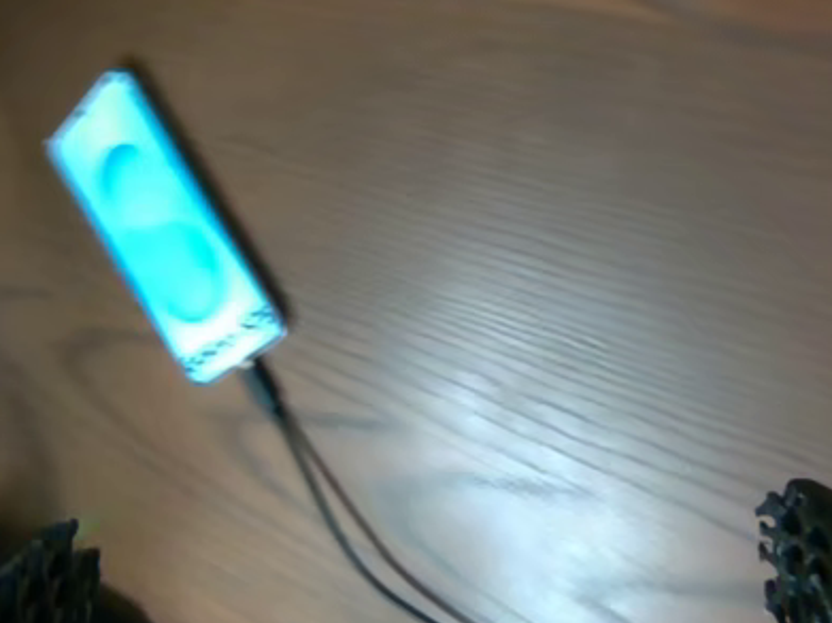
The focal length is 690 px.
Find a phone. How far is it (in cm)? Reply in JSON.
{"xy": [124, 160], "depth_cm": 32.3}
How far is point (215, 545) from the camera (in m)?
0.378
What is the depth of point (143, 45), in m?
0.312
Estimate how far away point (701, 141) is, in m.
0.229
